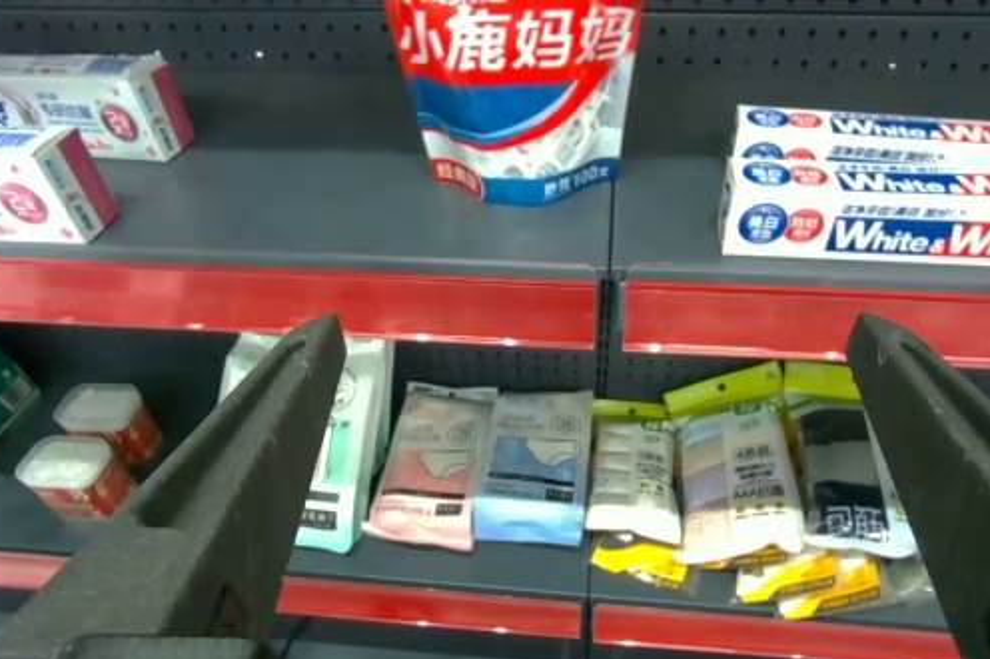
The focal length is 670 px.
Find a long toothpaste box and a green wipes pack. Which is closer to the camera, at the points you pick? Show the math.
Long toothpaste box: pixel (6, 182), depth ~ 37.7 cm
Green wipes pack: pixel (356, 440), depth ~ 72.3 cm
Comparison: 37.7 < 72.3
Closer to the camera: long toothpaste box
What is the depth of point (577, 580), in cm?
69.0
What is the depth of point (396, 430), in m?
0.78
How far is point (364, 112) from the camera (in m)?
0.55
